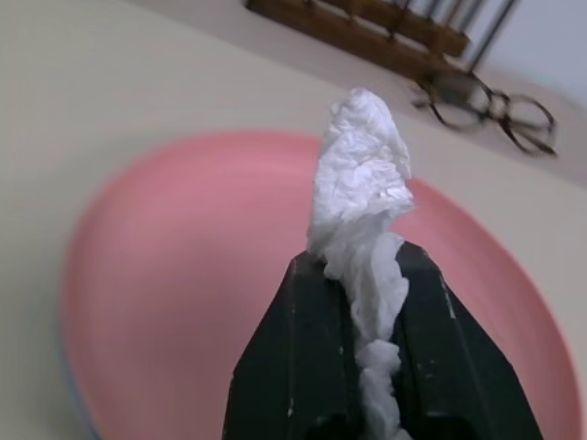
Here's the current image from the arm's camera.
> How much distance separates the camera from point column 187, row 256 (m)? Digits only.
0.209
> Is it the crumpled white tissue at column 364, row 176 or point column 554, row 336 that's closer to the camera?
crumpled white tissue at column 364, row 176
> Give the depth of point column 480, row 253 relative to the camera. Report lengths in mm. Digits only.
275
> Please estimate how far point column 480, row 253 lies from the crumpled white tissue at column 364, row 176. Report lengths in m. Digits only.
0.201
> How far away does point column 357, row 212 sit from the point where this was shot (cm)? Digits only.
8.8
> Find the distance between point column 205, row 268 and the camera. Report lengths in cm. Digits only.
21.0
